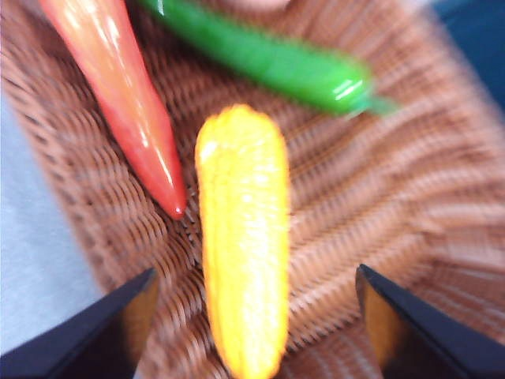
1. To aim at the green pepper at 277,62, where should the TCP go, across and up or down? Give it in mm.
Roughly 10 mm right and 67 mm up.
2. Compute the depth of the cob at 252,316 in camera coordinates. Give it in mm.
I'd estimate 170 mm.
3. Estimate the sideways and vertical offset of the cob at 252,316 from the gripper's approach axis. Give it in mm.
The sideways and vertical offset from the gripper's axis to the cob at 252,316 is 4 mm left and 44 mm down.
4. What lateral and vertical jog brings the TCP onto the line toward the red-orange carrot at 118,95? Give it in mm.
About 76 mm left and 51 mm up.
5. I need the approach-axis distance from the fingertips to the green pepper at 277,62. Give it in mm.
Estimated 116 mm.
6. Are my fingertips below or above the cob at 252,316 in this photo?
The fingertips appear above the cob at 252,316 in the photo.
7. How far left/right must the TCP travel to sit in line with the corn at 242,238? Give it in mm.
9 mm left to line up with the corn at 242,238.
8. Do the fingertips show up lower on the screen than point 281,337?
No.
